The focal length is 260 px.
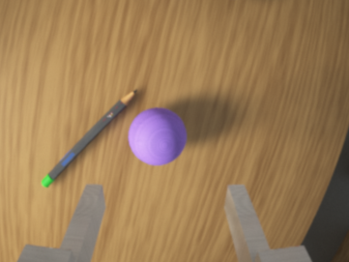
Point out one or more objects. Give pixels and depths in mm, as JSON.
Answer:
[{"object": "ball", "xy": [158, 136], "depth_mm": 172}, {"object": "pencil", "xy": [87, 139], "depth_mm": 193}]

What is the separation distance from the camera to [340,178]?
1.627 metres

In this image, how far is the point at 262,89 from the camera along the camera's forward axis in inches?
9.26

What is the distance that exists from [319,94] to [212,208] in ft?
0.560

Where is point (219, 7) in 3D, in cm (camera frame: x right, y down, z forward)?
(3.9, -10.4, 20.3)

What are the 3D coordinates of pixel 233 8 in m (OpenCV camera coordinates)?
(0.052, -0.106, 0.206)

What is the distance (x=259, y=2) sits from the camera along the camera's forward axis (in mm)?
212

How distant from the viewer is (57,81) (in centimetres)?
18.1

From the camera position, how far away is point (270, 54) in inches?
9.00

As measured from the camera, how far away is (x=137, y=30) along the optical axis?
189mm

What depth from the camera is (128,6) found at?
0.182 metres

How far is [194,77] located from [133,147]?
7.8 cm

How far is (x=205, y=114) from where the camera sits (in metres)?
0.224
